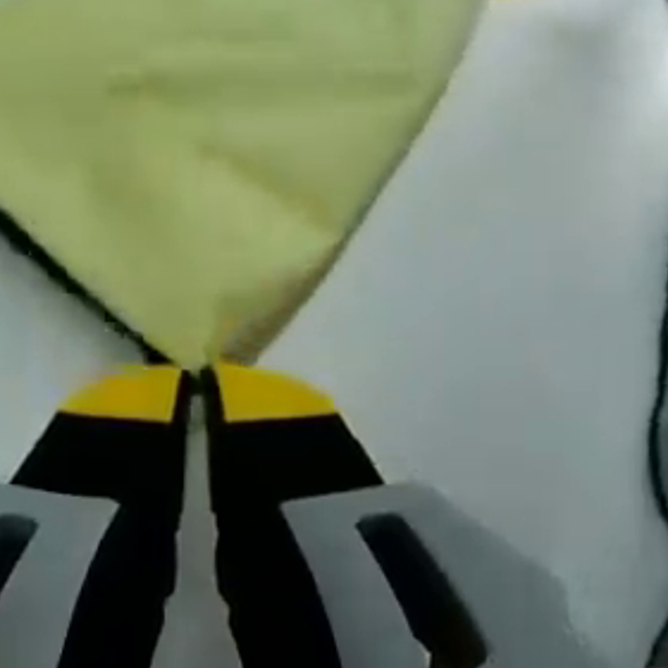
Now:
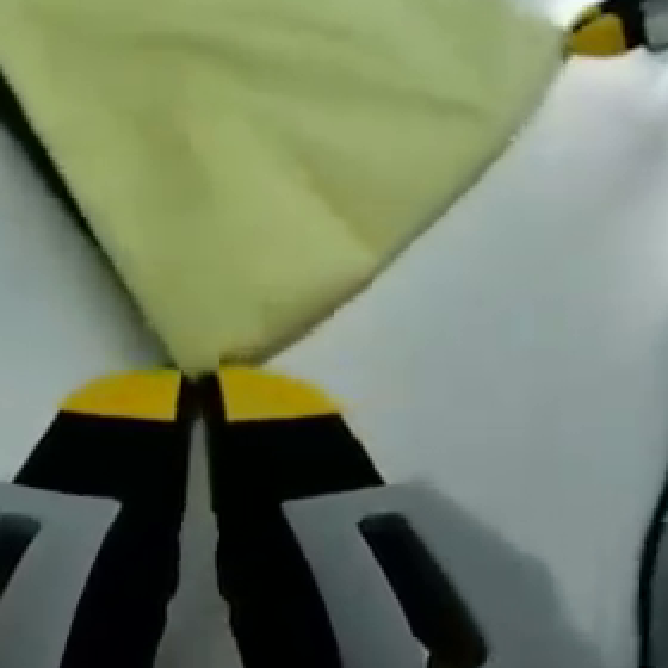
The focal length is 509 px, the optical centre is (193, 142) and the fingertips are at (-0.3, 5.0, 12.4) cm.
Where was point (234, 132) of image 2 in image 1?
[178, 151]
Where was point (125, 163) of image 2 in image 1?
[85, 212]
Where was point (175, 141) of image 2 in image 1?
[123, 177]
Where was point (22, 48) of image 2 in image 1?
out of view
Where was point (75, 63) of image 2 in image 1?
[18, 127]
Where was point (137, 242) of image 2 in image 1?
[114, 281]
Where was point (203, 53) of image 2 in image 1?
[132, 81]
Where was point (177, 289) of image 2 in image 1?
[158, 308]
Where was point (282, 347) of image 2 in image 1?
[270, 337]
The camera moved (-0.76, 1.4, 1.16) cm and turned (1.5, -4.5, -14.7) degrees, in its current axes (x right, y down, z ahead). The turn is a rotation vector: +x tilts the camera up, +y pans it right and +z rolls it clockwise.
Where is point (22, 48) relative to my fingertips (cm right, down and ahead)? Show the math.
Same point in image 1: out of view, so can't triangulate
Depth ≈ 19.4 cm
Right of the camera ≈ -6.9 cm
Down from the camera ≈ -3.8 cm
Offset = (right, down, depth) - fingertips = (-6.9, -3.8, 19.4) - (-0.3, 5.0, 12.4) = (-6.6, -8.8, 7.0) cm
Between the fingers? no
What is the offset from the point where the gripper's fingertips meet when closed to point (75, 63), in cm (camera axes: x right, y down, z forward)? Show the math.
Same point in image 1: (18, 127)
Lens distortion: small
Corrected for the turn = (18, 127) rotated by (-1.5, 4.5, 14.7) degrees = (69, 103)
Disparity in y = 103 - 63 = 40 px
Pixels from centre = 103 - 142 = -39 px
Depth = (focal length × move down - pixels from centre × move ahead) / disparity = (509 × 1.4 - (-39) × 1.16) / 40 = (712.6 - (-45.24)) / 40 = 757.84 / 40 = 18.9 cm
Right of the camera = (x - centre x) × depth / focal length = (75 - 193) × 18.9 / 509 = -4.4 cm
Down from the camera = (y - centre y) × depth / focal length = (63 - 142) × 18.9 / 509 = -2.9 cm
Offset = (right, down, depth) - fingertips = (-4.4, -2.9, 18.9) - (-0.3, 5.0, 12.4) = (-4.1, -7.9, 6.5) cm
Between the fingers? no
